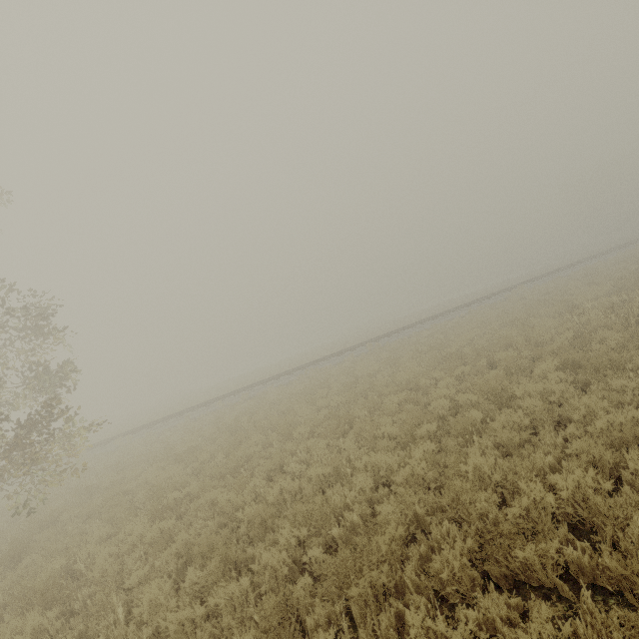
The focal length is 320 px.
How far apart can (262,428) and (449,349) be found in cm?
853

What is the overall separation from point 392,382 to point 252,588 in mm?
8602

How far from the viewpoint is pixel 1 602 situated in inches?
260

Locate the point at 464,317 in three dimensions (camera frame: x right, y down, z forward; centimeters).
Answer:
(1102, -19, 2423)

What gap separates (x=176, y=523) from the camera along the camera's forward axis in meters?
7.41

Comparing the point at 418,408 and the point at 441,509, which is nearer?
the point at 441,509

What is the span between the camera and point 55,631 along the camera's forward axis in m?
5.01

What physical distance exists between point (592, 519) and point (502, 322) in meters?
14.5

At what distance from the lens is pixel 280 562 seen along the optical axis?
456 cm

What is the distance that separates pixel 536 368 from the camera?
8.26 m

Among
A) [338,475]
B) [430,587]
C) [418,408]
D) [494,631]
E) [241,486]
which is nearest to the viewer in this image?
[494,631]

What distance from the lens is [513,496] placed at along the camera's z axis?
4676mm

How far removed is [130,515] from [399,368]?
10533 millimetres

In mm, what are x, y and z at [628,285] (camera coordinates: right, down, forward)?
(13767, -1535, 14234)

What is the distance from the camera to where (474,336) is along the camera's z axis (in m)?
16.1

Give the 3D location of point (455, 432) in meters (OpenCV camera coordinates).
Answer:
(2.82, 2.34, 6.61)

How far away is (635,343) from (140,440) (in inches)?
950

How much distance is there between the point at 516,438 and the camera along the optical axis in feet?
17.9

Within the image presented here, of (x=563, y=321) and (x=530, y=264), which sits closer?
(x=563, y=321)

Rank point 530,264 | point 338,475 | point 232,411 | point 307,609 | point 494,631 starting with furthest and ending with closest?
point 530,264, point 232,411, point 338,475, point 307,609, point 494,631

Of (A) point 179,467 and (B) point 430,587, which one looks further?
(A) point 179,467

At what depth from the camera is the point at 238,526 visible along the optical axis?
6.86 m

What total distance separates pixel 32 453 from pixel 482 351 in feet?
49.2
